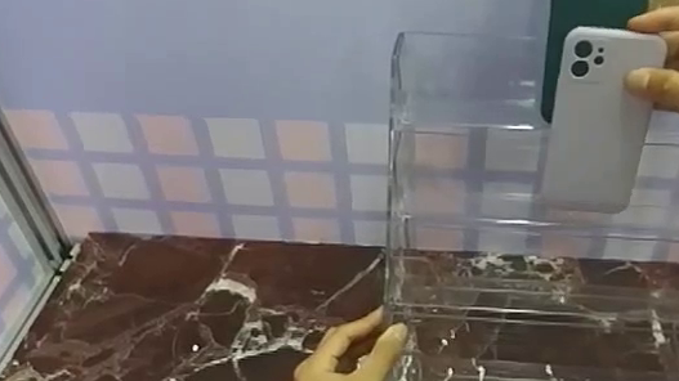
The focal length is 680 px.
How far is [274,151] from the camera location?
800 millimetres

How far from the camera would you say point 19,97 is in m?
0.822

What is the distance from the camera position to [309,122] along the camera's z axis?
77.5cm

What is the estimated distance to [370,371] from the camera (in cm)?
53.9

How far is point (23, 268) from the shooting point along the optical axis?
0.902 meters

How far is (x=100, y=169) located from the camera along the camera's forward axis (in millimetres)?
869

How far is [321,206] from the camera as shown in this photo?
841 millimetres

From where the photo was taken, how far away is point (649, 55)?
484 mm

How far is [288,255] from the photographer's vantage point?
860 mm

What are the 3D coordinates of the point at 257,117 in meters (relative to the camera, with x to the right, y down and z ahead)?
(-0.087, -0.078, 0.781)

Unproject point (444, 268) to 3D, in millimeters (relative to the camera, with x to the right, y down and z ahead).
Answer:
(129, 96, 816)
